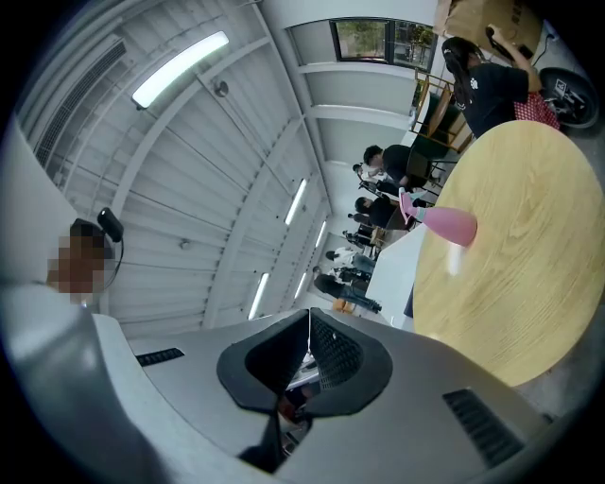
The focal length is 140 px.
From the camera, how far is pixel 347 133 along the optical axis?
8.591ft

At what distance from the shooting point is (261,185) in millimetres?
2168

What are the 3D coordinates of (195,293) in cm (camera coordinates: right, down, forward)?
(-166.0, 79.5, 173.9)

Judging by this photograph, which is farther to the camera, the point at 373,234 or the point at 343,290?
the point at 373,234

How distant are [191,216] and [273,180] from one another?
164.5 centimetres

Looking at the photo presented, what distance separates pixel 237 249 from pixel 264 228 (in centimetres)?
89.7

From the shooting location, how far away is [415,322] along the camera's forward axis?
1.117 ft

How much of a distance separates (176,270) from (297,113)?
327.8 cm

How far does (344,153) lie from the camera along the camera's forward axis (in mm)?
3197

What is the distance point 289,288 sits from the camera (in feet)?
13.555

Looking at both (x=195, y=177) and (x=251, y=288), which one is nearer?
(x=195, y=177)

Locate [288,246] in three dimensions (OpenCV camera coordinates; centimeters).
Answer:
(-49.5, 16.8, 388.9)

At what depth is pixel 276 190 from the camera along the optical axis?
280.8 centimetres

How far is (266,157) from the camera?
2.216m

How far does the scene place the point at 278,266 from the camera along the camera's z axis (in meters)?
3.755

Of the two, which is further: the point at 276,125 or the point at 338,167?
the point at 338,167

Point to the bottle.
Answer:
(444,222)

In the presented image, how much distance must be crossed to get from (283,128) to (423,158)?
236.6 centimetres
